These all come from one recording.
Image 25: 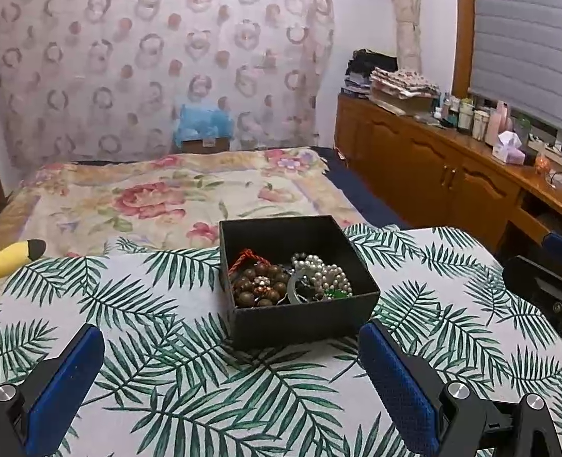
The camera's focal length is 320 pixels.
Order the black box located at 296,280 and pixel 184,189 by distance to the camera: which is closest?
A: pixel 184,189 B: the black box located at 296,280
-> B
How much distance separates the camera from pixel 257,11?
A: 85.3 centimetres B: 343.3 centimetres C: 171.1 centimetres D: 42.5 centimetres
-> C
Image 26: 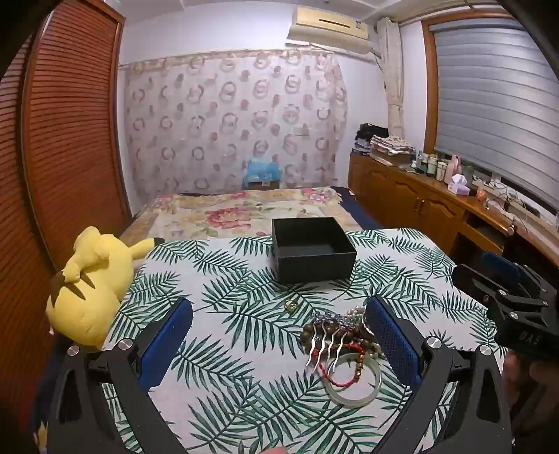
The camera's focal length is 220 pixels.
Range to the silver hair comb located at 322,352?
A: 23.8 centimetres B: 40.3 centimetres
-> A
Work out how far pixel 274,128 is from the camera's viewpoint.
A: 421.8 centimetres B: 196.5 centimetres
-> B
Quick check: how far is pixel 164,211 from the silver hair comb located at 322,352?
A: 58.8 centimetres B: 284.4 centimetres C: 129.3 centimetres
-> C
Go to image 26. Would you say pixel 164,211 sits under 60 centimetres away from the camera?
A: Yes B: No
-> B
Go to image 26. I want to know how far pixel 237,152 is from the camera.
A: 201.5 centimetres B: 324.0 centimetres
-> A
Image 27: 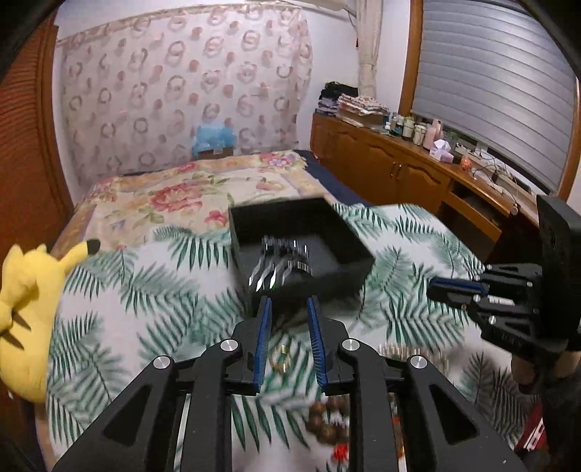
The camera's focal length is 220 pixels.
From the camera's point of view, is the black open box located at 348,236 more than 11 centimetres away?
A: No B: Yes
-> B
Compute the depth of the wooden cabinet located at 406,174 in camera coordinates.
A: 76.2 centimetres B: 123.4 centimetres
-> B
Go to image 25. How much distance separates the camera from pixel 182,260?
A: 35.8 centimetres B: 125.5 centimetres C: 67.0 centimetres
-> A
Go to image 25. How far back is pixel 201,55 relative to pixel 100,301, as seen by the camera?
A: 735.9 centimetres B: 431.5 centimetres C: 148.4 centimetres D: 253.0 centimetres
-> C
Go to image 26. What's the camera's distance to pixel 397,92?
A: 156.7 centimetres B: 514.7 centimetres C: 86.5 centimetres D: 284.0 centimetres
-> A
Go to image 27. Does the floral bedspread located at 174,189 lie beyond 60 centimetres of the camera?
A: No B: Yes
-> B
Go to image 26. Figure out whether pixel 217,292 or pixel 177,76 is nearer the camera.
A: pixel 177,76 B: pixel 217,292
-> B
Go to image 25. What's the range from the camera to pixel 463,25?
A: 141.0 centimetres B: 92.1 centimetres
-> A
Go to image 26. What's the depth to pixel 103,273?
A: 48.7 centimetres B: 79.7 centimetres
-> A
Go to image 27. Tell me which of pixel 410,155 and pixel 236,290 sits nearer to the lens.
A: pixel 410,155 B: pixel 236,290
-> B
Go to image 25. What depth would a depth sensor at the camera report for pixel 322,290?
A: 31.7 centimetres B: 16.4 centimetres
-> A
